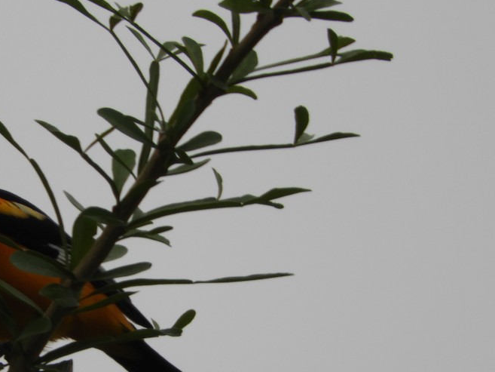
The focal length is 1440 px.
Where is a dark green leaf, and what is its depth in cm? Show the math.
Pixel: (201, 281)
Edges: (117, 285), (290, 274)
Apparent size = √((290 - 117)² + (285 - 274)²) = 173 px
Actual size ≈ 7.2 cm
Distance from the camera = focal length × actual size / apparent size = 1440 × 7.2 / 173 = 59.9 cm
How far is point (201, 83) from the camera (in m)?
0.60
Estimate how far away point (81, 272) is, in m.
0.61
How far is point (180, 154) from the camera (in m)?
0.60
